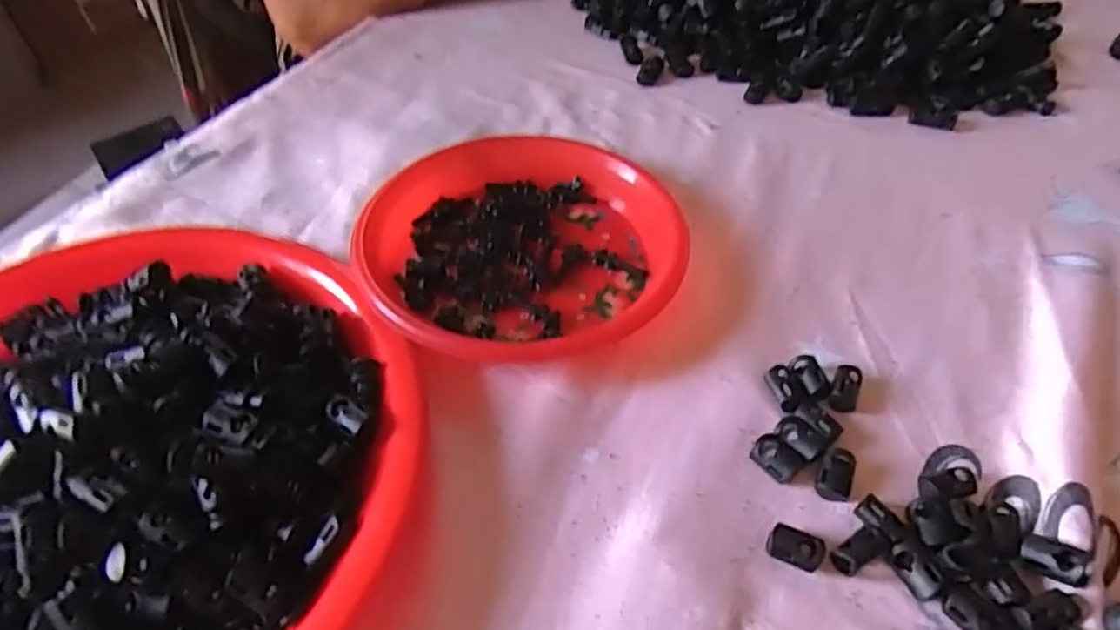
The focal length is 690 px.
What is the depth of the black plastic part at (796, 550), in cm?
26.2
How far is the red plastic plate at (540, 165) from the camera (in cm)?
36.4
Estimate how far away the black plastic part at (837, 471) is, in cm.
28.1
